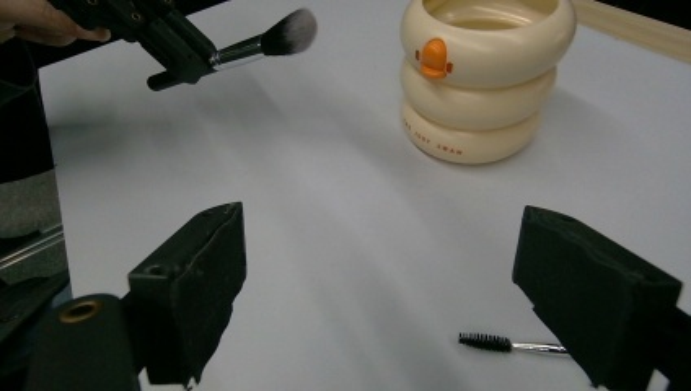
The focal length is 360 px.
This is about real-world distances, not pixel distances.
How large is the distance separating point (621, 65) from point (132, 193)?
43.5cm

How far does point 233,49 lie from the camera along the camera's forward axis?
22.7 centimetres

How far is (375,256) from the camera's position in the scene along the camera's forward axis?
22.7 cm

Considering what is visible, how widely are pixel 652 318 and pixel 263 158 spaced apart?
26.8cm

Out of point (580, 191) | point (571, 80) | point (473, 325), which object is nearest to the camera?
point (473, 325)

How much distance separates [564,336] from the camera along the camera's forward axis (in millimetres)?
79

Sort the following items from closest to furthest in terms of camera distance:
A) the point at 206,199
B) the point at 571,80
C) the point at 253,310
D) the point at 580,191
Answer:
the point at 253,310, the point at 580,191, the point at 206,199, the point at 571,80

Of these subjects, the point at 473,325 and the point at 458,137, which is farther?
the point at 458,137

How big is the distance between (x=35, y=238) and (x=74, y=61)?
94.3 centimetres

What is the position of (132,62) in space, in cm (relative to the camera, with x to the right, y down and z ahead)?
(-25.3, -15.9, 42.0)

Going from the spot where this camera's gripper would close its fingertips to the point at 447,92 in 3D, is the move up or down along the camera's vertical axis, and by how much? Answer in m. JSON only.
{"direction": "up", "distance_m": 0.070}

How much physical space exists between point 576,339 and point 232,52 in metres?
0.231

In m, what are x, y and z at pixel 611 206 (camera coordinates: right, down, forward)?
(0.172, 0.007, 0.226)

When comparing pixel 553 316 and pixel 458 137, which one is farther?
pixel 458 137

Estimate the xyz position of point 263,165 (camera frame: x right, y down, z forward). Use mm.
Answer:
(-67, -25, 291)

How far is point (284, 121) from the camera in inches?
12.67

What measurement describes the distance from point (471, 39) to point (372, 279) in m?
0.148

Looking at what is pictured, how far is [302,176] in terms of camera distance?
0.909ft

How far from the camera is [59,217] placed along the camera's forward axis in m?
1.124

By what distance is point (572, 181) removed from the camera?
24.2 centimetres

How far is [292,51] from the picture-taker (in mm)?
208

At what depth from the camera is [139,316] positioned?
6.5cm

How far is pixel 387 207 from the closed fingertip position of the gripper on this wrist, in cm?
13.8

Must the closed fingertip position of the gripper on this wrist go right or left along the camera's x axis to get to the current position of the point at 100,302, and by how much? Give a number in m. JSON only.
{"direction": "left", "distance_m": 0.052}

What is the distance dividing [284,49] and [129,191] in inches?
7.32

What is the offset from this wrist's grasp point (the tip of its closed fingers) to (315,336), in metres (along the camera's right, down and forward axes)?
(-0.026, 0.073, 0.088)

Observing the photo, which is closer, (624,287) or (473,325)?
(624,287)
